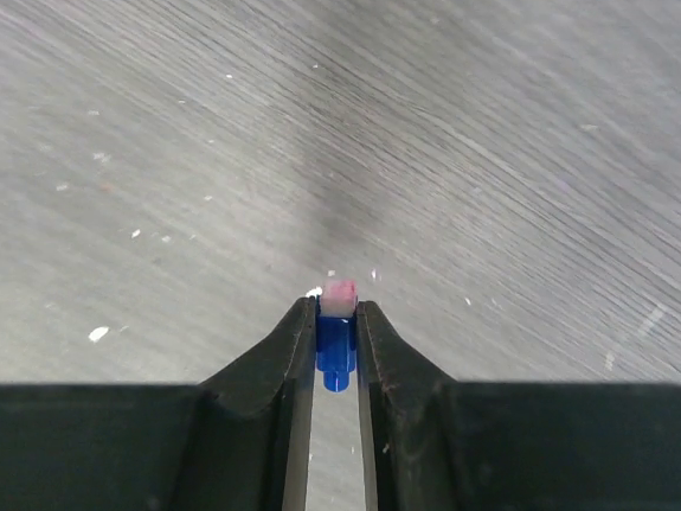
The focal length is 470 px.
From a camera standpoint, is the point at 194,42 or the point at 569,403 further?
the point at 194,42

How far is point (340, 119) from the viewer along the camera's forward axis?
7.06 inches

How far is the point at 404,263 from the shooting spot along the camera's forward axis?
20.2 centimetres

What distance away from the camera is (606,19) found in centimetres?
16.4

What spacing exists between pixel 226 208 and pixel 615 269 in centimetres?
17.0

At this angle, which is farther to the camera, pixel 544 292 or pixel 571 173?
pixel 544 292

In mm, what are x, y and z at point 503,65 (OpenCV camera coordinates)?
(61, -70, 171)

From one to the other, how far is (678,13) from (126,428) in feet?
0.695

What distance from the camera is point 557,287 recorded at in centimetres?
20.5

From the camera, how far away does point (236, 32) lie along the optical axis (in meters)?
0.168

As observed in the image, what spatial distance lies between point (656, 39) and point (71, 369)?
11.35 inches

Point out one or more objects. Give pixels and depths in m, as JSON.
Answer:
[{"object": "small blue cap", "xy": [336, 343], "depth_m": 0.138}]

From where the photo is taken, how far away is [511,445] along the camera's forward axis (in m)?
0.031

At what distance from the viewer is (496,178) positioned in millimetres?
187

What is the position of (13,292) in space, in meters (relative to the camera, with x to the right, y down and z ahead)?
(-0.150, 0.017, 0.212)

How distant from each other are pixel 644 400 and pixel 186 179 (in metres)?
0.183

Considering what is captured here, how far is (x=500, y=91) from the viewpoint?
17.4 centimetres
